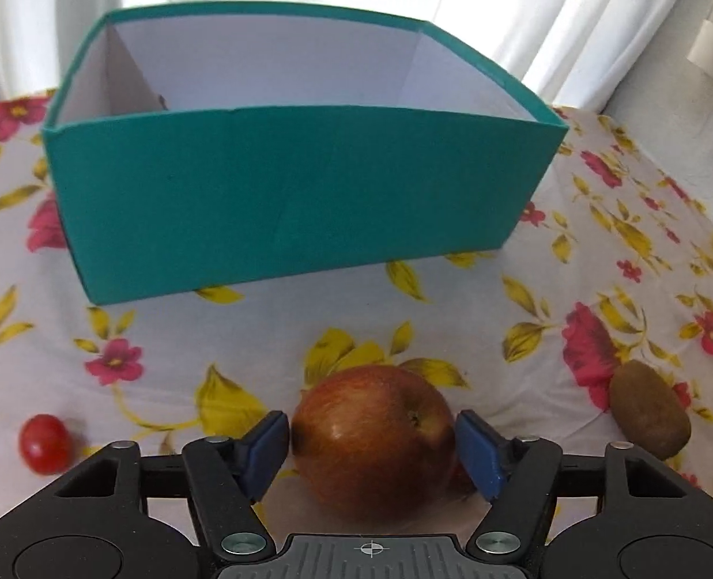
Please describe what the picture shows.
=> A gripper is positioned around a reddish apple on a floral cloth, with a small red tomato, a brown kiwi and an open teal box nearby.
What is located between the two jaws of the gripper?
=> A reddish apple is between the gripper's jaws.
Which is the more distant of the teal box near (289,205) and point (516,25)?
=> point (516,25)
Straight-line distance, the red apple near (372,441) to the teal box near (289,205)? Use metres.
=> 0.118
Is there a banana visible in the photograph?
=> No, there is not.
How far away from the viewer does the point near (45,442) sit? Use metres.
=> 0.137
